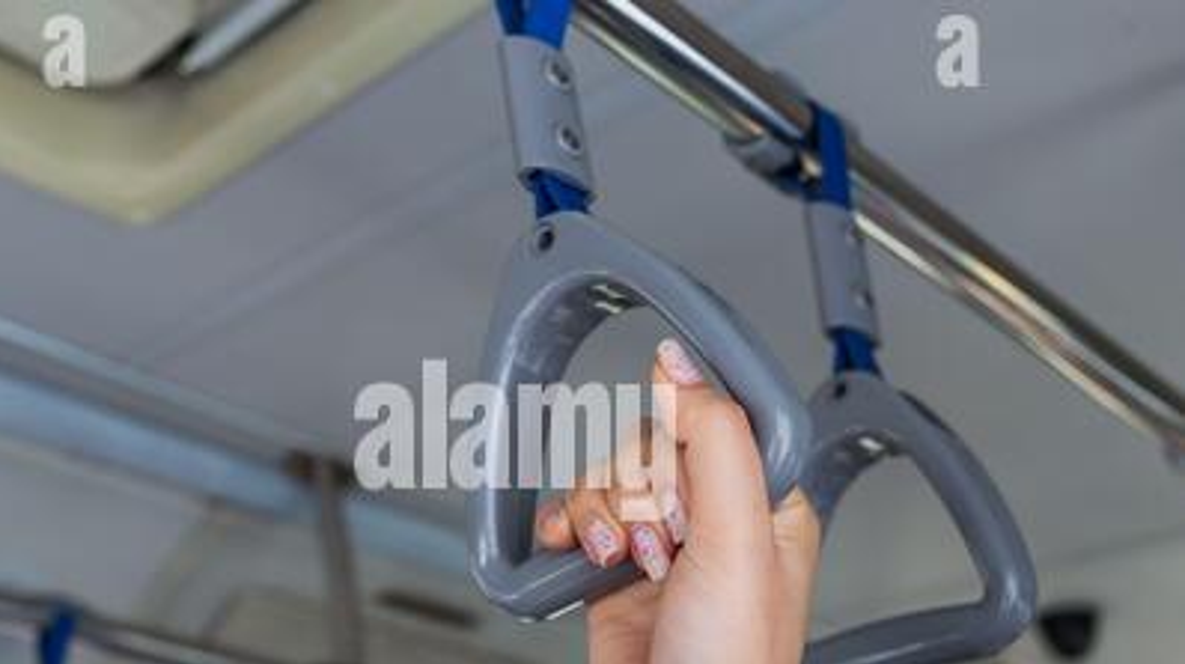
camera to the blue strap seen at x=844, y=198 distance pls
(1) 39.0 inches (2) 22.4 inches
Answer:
1
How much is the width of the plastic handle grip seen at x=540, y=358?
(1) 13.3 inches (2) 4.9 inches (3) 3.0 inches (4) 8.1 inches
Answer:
2
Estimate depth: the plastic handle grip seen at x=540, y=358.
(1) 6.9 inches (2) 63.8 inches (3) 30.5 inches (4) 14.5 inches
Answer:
3
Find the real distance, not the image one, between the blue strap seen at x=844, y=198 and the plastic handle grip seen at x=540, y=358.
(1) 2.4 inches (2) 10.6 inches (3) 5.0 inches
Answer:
2
